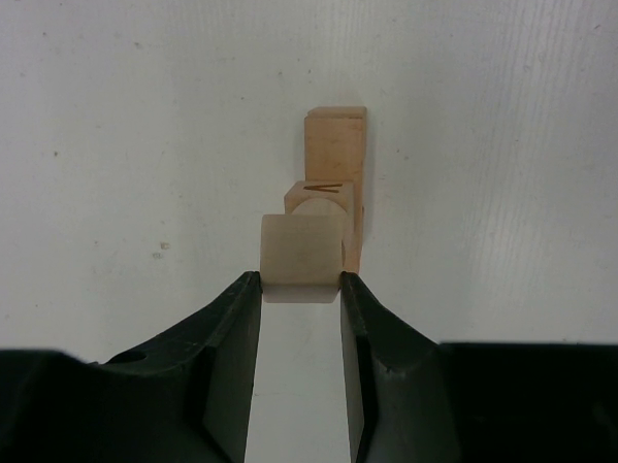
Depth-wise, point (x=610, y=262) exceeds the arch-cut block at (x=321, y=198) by 5.6 cm.
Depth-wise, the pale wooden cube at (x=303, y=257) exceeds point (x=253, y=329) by 2.1 cm.
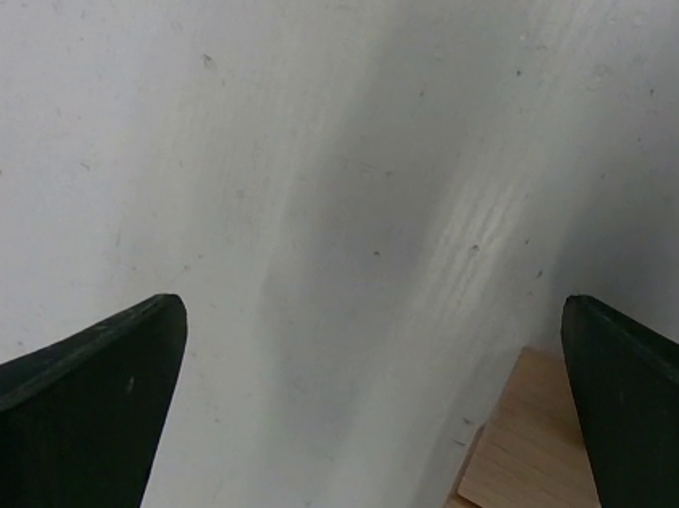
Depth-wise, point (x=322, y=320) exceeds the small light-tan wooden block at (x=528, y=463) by 5.4 cm.
